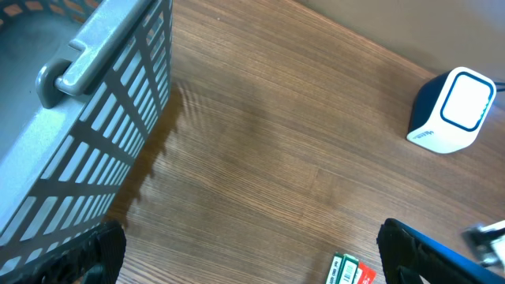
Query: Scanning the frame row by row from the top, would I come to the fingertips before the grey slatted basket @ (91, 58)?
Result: No.
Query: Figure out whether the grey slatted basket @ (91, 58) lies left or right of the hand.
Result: Left!
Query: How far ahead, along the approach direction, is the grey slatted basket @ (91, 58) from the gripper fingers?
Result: 1.6 inches ahead.
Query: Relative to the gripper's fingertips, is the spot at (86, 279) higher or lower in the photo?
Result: The spot at (86, 279) is lower in the photo.
